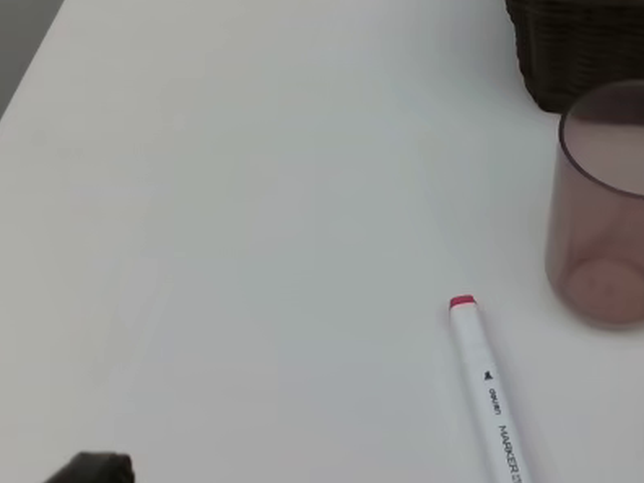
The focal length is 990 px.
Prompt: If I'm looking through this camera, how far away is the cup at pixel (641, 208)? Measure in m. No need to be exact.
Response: 0.34m

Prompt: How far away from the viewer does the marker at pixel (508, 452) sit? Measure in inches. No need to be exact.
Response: 14in

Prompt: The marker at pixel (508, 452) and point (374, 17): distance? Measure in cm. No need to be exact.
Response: 28cm

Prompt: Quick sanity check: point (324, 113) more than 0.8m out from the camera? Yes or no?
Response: no

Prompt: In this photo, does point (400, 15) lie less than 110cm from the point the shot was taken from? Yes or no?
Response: yes

